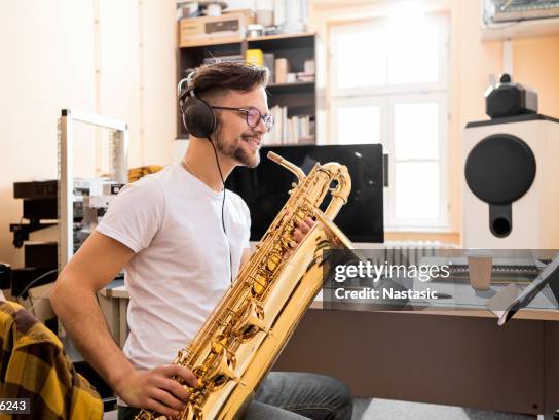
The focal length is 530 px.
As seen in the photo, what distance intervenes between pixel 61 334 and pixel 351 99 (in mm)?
3620

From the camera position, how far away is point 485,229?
2.28 metres

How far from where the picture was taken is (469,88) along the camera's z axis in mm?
4523

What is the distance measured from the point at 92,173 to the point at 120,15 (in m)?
1.25

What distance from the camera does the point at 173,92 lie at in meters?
4.67

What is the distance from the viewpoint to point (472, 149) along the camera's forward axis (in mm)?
2293

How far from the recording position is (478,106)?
14.8 feet

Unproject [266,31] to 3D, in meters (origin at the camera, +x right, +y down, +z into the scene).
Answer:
(-0.11, -1.52, 4.49)

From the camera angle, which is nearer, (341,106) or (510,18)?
(510,18)

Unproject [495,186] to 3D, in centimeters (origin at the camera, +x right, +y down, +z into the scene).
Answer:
(91, -10, 224)

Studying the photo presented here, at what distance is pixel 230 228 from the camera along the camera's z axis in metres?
1.43

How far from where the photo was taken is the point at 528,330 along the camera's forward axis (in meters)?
2.19

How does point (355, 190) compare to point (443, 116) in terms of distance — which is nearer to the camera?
point (355, 190)

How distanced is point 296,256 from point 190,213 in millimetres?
279

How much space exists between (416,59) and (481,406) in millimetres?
3454

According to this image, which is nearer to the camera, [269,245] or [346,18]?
[269,245]

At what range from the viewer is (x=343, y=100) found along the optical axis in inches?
199

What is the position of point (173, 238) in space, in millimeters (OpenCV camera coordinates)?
(-252, 67, 1243)

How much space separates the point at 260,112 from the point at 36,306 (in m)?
2.03

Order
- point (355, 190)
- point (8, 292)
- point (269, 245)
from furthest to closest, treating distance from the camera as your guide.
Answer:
point (8, 292), point (355, 190), point (269, 245)

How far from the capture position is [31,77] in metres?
2.97

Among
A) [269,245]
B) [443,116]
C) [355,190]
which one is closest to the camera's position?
[269,245]

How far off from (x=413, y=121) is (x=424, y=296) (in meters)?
3.44
